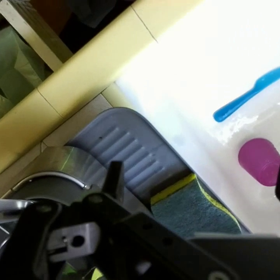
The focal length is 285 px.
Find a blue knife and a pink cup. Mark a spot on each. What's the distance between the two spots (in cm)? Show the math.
Blue knife: pixel (254, 92), depth ≈ 54.5 cm
Pink cup: pixel (259, 159), depth ≈ 52.8 cm
Difference in the image plane ≈ 12.8 cm
Depth difference = 54.5 - 52.8 = 1.7 cm
Straight-line distance = √(difference in the image plane² + depth difference²) = √(12.8² + 1.7²) = 12.9 cm
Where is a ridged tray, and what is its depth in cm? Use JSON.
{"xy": [123, 148], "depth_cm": 35.0}
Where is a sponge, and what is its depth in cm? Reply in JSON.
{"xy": [191, 211], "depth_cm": 35.8}
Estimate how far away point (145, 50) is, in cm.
35.2
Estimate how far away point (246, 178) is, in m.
0.612
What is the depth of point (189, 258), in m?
0.075
